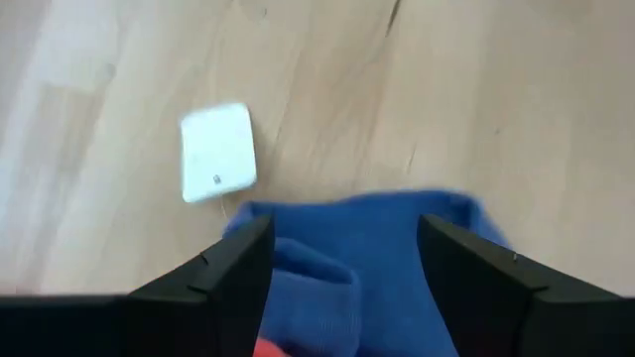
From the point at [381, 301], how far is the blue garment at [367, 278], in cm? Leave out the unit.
1.3
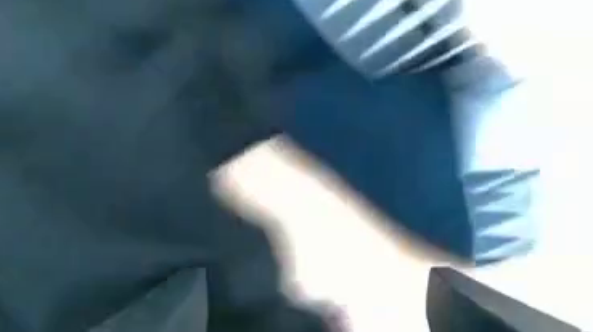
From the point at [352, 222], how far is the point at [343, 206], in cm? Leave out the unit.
0.8
